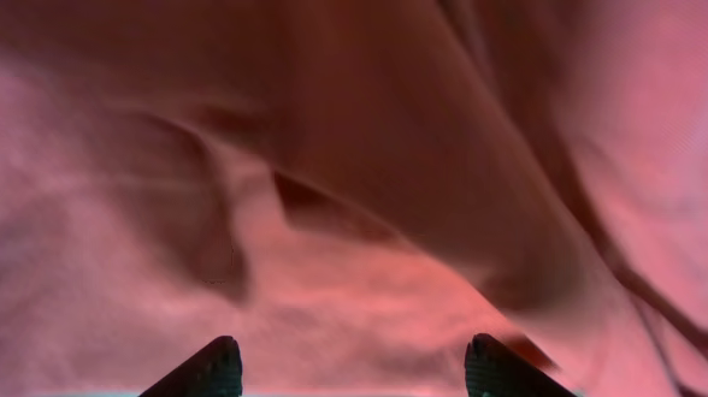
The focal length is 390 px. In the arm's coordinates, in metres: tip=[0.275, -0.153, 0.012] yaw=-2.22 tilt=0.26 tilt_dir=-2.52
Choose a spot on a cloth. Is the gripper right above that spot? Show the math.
Cloth: pixel (511, 126)
Going straight down, the gripper lands at: (333, 298)
Offset right in the image ≈ 0.045 m
Offset up in the image ≈ 0.048 m
Image right, in the arm's axes = (cos(yaw), sin(yaw)) = (cos(-2.22), sin(-2.22)) = (-0.605, -0.797)
Image up, in the arm's axes = (-sin(yaw), cos(yaw)) = (0.797, -0.605)
Move = offset right × image right + offset up × image up = 0.045 × (-0.605, -0.797) + 0.048 × (0.797, -0.605) = (0.011, -0.065) m
Goal = tip + move = (0.275, -0.153) + (0.011, -0.065) = (0.286, -0.218) m
Length of the move = √(0.011² + (-0.065)²) = 0.066 m
Lined up (within 0.02 m)? 0.066 ≥ 0.02, so no
